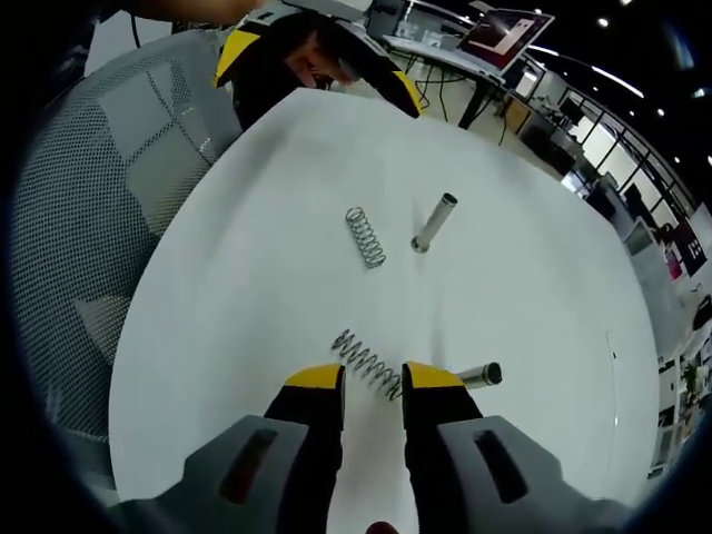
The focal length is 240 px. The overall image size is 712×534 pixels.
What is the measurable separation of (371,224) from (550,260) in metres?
0.250

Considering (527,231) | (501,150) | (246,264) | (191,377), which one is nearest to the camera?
(191,377)

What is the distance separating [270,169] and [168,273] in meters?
0.141

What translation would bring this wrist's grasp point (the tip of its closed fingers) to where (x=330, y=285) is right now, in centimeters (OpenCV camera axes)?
(-2.7, -4.7, 3.4)

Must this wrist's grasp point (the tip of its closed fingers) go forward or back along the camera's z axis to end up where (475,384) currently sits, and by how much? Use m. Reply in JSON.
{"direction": "back", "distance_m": 0.029}

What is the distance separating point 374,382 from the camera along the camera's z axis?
12.9 centimetres

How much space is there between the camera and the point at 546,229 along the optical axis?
29.0cm

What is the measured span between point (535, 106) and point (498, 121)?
3.678 ft

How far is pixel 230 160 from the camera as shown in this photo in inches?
8.25

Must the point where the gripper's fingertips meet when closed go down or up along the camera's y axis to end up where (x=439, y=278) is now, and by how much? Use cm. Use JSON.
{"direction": "up", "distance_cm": 5.0}

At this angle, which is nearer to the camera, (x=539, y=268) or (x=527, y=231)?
(x=539, y=268)

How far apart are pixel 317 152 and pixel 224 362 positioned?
0.228 meters

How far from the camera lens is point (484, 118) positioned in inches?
124.02

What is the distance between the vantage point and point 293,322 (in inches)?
5.47

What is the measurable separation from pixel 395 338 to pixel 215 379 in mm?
118

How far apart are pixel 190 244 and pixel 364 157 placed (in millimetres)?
206

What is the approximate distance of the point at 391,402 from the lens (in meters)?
0.124

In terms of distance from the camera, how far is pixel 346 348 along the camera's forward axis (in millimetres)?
137

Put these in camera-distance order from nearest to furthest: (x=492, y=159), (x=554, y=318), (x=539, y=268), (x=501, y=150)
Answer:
(x=554, y=318) → (x=539, y=268) → (x=492, y=159) → (x=501, y=150)

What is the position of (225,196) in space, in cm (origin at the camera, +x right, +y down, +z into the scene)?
(-12.7, -6.1, 18.1)

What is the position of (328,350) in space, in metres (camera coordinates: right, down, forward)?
(-0.022, 0.053, 0.134)

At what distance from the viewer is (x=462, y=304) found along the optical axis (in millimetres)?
175

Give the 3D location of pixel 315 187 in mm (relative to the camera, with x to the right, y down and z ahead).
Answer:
(-47, -72, 210)

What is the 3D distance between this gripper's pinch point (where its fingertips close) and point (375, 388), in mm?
13

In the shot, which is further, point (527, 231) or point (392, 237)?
point (527, 231)

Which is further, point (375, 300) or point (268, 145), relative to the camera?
point (268, 145)

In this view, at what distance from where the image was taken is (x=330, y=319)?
5.73 inches
